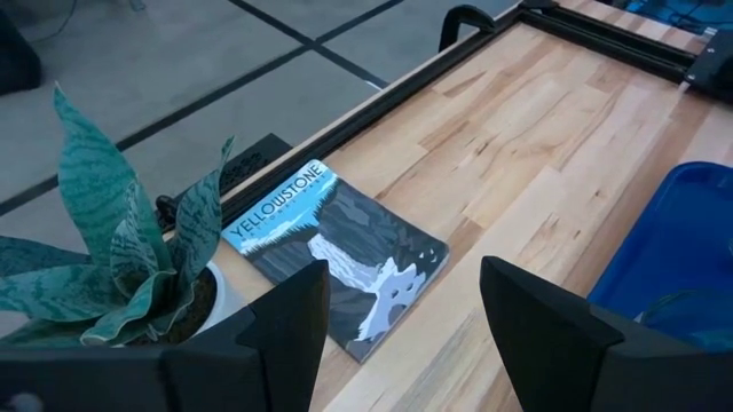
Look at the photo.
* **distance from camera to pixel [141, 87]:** 2.05 m
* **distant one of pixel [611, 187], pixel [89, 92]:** Pixel [89, 92]
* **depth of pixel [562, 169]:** 0.50 m
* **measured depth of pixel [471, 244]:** 0.43 m
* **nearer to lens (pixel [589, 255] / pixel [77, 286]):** Pixel [77, 286]
